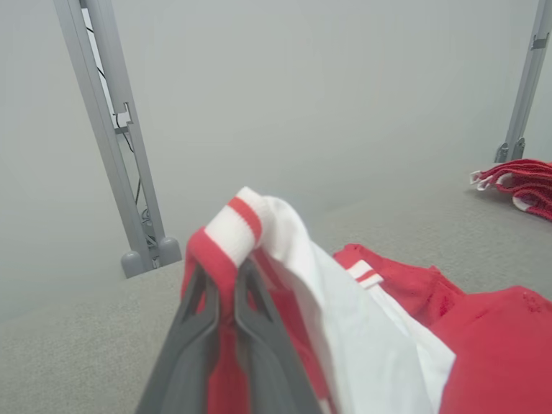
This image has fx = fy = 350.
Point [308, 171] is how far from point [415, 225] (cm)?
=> 40.3
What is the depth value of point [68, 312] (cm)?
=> 31.0
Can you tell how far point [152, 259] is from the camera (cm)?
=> 68.4
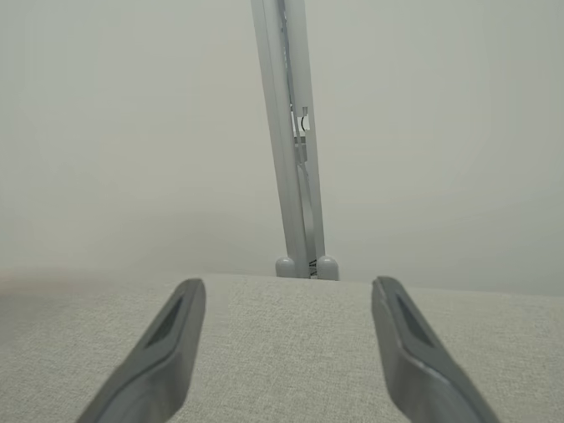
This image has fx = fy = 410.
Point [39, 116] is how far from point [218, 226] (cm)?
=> 42.6
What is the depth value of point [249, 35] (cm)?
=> 65.3
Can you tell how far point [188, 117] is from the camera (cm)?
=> 73.2
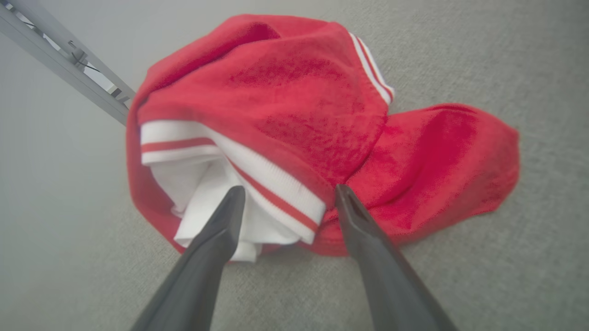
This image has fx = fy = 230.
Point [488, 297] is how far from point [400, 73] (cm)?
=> 15.1
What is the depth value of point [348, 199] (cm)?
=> 8.9
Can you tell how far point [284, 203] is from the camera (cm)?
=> 9.5
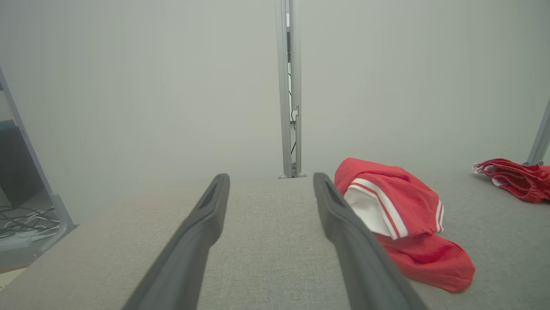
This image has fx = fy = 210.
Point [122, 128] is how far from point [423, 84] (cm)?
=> 109.0
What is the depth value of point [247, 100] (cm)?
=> 73.3
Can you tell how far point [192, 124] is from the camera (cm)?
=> 75.4
